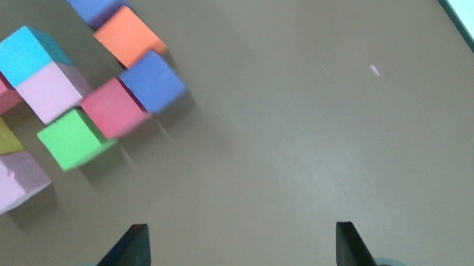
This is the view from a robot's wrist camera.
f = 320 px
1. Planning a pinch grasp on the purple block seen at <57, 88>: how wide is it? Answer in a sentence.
To fit around the purple block seen at <57, 88>, the fingers should spread 78 mm.
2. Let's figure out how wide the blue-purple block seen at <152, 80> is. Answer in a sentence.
The width of the blue-purple block seen at <152, 80> is 61 mm.
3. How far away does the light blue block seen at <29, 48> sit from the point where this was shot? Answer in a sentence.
The scene depth at the light blue block seen at <29, 48> is 412 mm.
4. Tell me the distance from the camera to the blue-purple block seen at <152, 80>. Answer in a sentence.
The scene depth at the blue-purple block seen at <152, 80> is 421 mm.
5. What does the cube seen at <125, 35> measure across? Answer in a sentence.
Side to side, the width of the cube seen at <125, 35> is about 68 mm.
